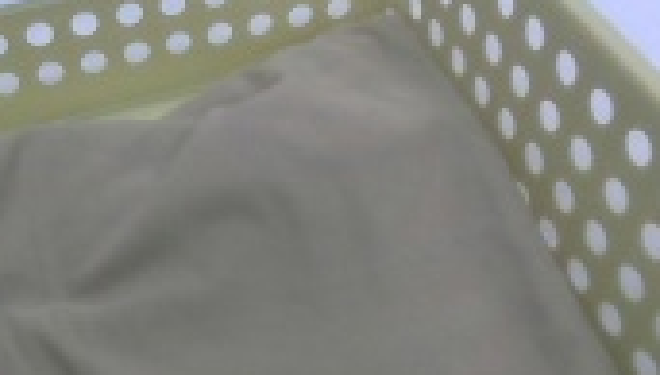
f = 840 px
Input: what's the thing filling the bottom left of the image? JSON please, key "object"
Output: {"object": "cloth"}
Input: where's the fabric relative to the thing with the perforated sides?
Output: The fabric is lying inside the perforated basket.
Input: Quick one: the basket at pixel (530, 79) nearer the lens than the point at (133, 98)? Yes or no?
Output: Yes
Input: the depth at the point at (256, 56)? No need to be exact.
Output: Roughly 31 cm
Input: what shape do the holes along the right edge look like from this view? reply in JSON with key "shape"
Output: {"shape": "oval"}
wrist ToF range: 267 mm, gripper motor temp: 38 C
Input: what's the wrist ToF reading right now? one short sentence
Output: The wrist ToF range reads 267 mm.
